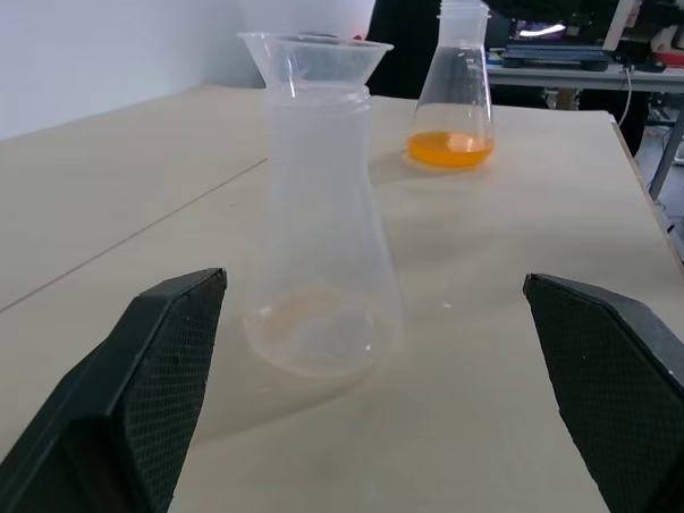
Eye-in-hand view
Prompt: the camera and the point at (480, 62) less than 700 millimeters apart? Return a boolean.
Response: true

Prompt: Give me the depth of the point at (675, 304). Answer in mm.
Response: 283

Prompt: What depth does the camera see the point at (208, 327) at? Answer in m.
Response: 0.090

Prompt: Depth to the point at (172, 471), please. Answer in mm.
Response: 71

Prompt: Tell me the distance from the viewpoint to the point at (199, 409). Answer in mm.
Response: 84

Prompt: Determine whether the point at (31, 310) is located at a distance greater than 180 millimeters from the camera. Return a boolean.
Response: true

